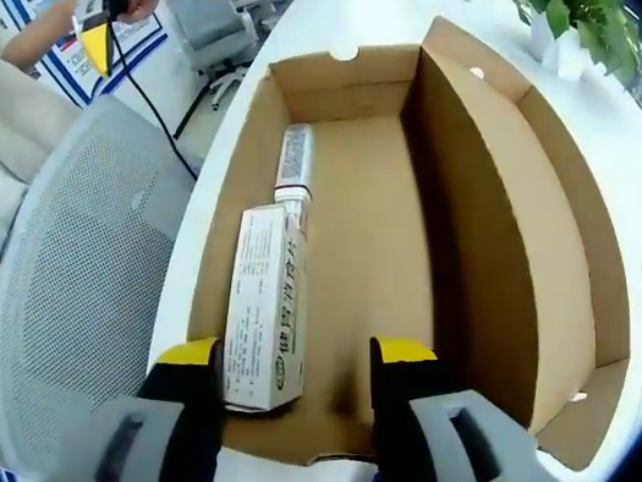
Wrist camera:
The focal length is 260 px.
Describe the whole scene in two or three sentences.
An open brown cardboard box sits on a white table, holding a white printed package and a white cylindrical container along its left side. Two gripper fingers with yellow tips reach in from the bottom of the view. A grey mesh chair back is at the left, another office chair is further back, and green leaves show at the top right.
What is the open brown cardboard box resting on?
The open brown cardboard box is resting on a white tabletop.
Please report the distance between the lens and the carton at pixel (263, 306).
Approximately 12.7 cm
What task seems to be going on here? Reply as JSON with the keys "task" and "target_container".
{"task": "packing items into or taking them out of a box", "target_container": "open brown cardboard box"}
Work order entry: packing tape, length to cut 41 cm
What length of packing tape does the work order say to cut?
41 cm
